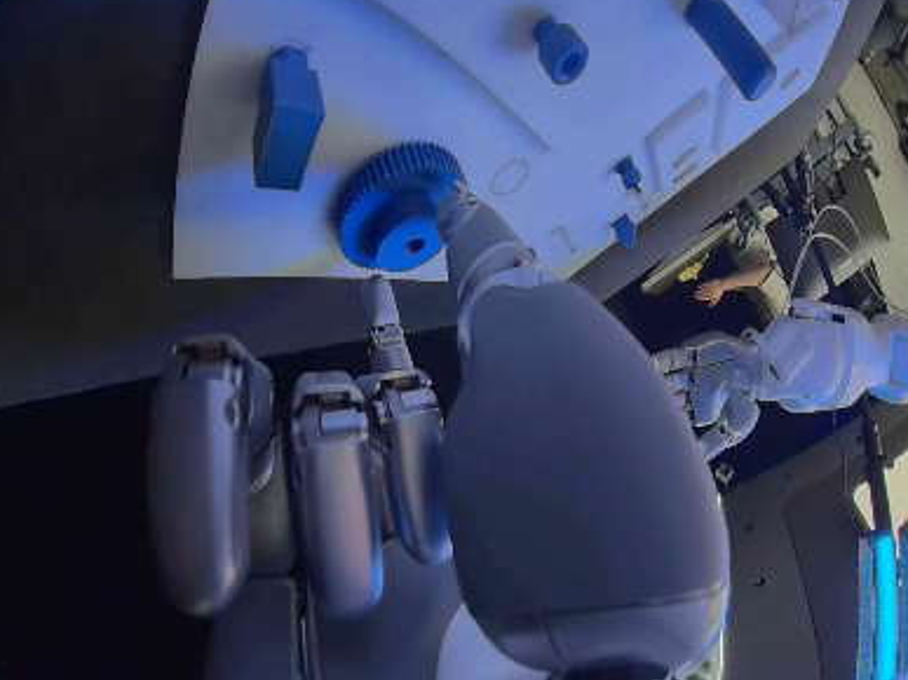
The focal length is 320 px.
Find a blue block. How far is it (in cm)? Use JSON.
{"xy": [285, 116], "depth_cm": 5.6}
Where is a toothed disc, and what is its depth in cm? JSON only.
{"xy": [402, 207], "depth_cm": 11.9}
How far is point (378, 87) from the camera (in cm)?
8.7
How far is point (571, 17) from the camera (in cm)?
7.5
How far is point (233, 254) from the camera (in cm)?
11.1
